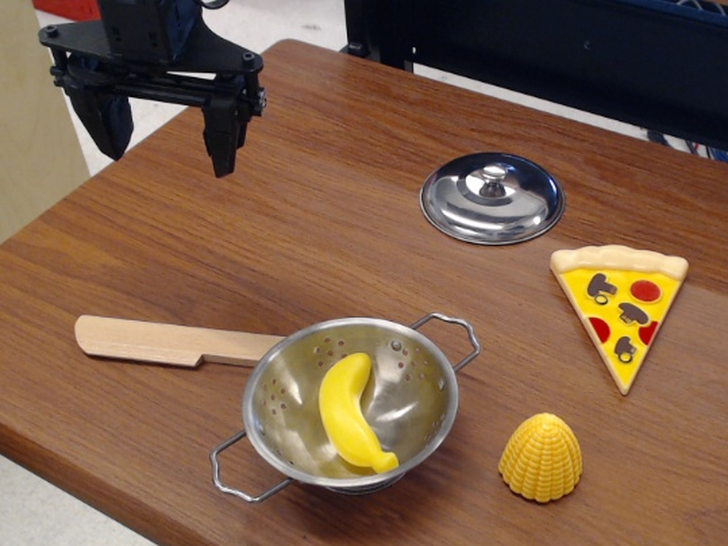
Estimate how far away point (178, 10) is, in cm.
36.2
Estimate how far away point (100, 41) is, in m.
0.37
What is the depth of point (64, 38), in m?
0.37
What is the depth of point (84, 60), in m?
0.38
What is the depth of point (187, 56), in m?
0.37
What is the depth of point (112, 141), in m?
0.41
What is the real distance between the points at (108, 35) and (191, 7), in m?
0.04
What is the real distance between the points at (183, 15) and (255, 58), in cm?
3.6
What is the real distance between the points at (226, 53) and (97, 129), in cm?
7.8
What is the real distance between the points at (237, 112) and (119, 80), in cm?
5.7
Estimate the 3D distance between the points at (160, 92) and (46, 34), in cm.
5.4
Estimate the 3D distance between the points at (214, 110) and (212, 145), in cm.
2.4
